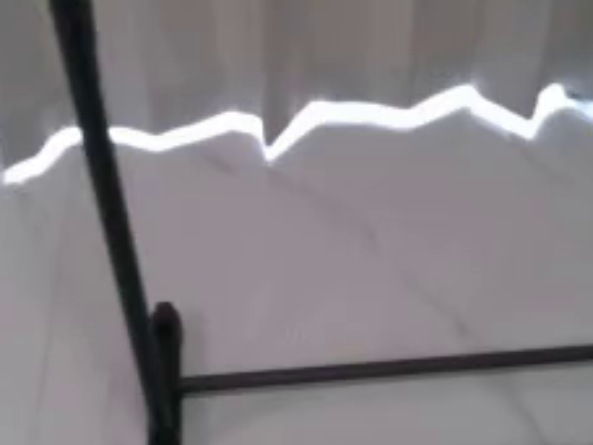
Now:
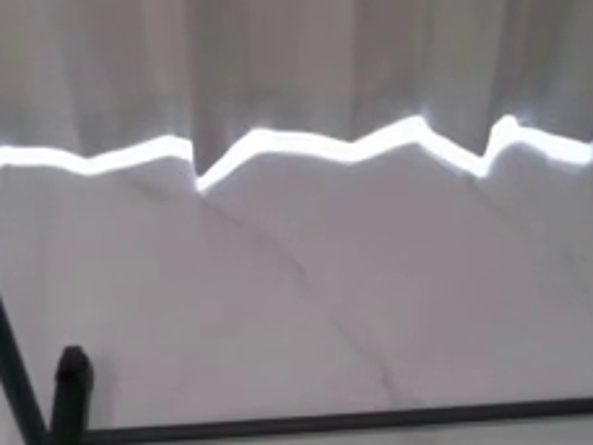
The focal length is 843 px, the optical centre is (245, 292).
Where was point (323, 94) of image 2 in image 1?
[382, 70]
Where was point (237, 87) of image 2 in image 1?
[302, 65]
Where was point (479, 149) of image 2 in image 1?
[527, 113]
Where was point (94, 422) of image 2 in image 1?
[188, 370]
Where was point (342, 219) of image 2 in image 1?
[403, 187]
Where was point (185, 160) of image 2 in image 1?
[251, 133]
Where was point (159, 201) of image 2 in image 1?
[229, 172]
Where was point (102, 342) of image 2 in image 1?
[191, 298]
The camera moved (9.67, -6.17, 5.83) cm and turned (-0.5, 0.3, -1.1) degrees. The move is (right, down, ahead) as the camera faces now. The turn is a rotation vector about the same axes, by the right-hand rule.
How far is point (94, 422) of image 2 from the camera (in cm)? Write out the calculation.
Match in image 1: (188, 370)
Lens distortion: small
Without the rotation = (188, 370) rotated by (0.5, -0.3, 1.1) degrees = (182, 361)
Shift in x = 182 - 94 = 88 px
Pixels from centre = 182 - 245 = -63 px
Depth = (focal length * move right - pixels from centre * move ahead) / shift = (843 * 9.67 - (-63) * 5.83) / 88 = (8151.81 - (-367.29)) / 88 = 8519.1 / 88 = 96.8 cm
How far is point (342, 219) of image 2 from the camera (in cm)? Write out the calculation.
Match in image 1: (403, 187)
Lens distortion: small
Without the rotation = (403, 187) rotated by (0.5, -0.3, 1.1) degrees = (401, 183)
Shift in x = 401 - 342 = 59 px
Pixels from centre = 401 - 245 = 156 px
Depth = (focal length * move right - pixels from centre * move ahead) / shift = (843 * 9.67 - 156 * 5.83) / 59 = (8151.81 - 909.48) / 59 = 7242.33 / 59 = 122.8 cm
